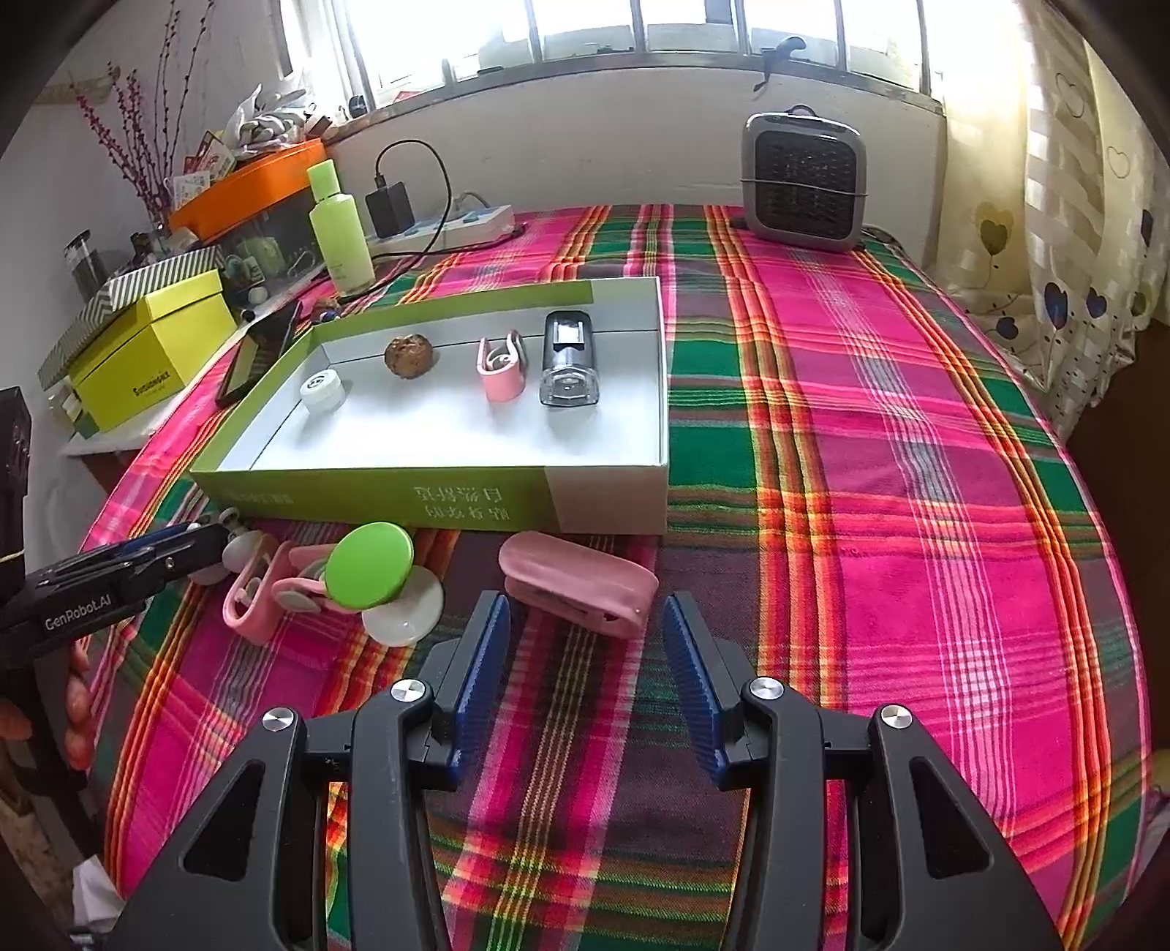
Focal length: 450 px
Would the grey heater need a longer hook than the green round lid to pull it in to the camera? Answer: yes
Suppose a lens blur is added that grows stronger with distance from the camera. Which of the pink clip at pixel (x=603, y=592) or the grey heater would be less blurred? Answer: the pink clip
If a robot asked for the rightmost of the green round lid and the grey heater picked the green round lid, did it make a mistake? Answer: yes
If this photo were turned upside down, would the pink clip show up to the right or left of the green round lid? Answer: left
Does moving the pink clip rightward, as the camera sees it, eat into the gap between it and the grey heater? Answer: yes
